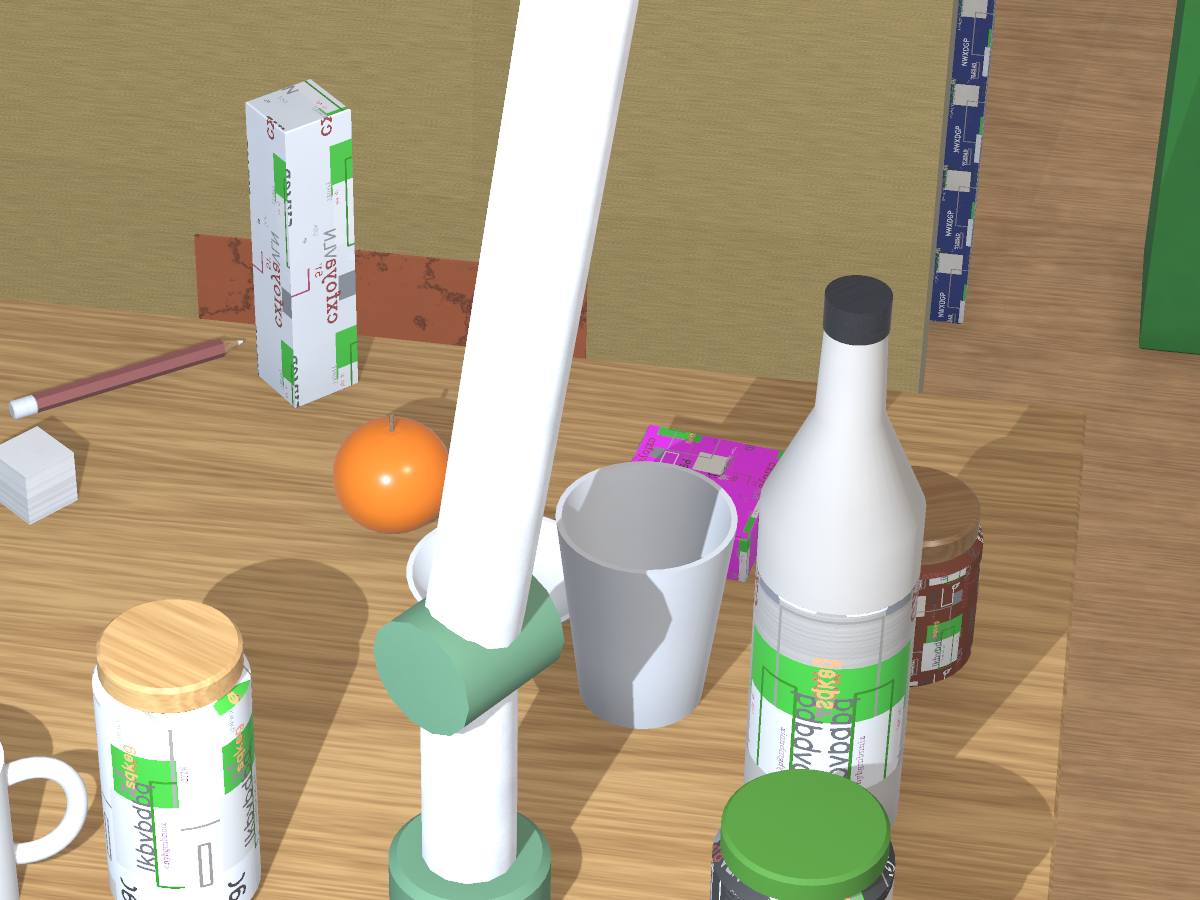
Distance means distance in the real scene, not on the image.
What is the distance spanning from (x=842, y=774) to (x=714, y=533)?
0.502 ft

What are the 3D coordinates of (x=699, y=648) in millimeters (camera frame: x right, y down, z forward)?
(49, 98, 1772)

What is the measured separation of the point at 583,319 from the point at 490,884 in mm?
1520

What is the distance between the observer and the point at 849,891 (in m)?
1.561

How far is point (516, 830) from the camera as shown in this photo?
1663 millimetres

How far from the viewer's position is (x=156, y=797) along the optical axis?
5.313ft

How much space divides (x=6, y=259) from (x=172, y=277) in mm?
151

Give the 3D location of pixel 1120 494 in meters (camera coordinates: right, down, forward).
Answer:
(0.475, 0.041, 3.277)

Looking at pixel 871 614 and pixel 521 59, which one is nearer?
pixel 521 59

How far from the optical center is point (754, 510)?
6.206 feet

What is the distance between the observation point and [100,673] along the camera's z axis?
160.3 centimetres

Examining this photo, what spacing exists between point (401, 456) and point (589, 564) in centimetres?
19.0

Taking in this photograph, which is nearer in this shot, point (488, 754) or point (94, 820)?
point (488, 754)

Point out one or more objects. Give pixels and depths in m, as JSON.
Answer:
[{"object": "block", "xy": [36, 475], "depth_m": 1.903}, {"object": "bottle", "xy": [838, 569], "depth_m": 1.618}]

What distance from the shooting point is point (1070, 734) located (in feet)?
9.882

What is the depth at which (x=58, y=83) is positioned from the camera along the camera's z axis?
307.7 centimetres

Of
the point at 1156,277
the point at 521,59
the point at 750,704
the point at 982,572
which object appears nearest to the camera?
the point at 521,59

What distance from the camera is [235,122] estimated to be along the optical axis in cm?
307.4
